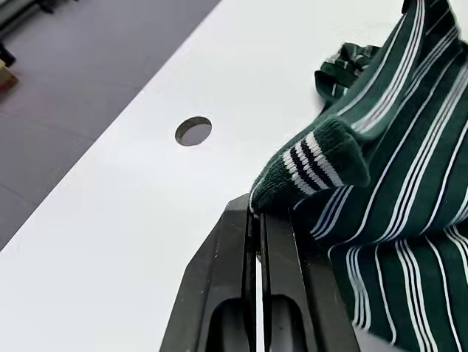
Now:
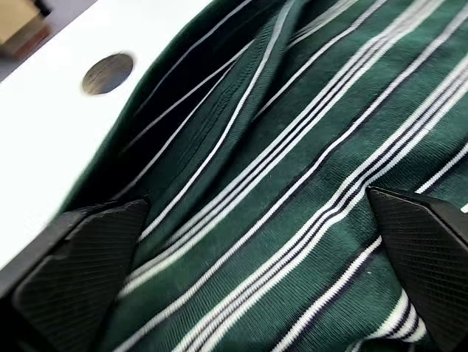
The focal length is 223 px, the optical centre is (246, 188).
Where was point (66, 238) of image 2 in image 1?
on the gripper
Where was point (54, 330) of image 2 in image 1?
on the gripper
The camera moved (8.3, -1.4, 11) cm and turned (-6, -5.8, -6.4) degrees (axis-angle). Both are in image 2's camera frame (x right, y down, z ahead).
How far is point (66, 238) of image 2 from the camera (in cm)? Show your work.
Same point in image 1: it moves with the camera, so can't triangulate
Estimated depth ~ 5.8 cm
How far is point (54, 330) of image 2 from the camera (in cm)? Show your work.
Same point in image 1: it moves with the camera, so can't triangulate
Estimated depth ~ 5.2 cm
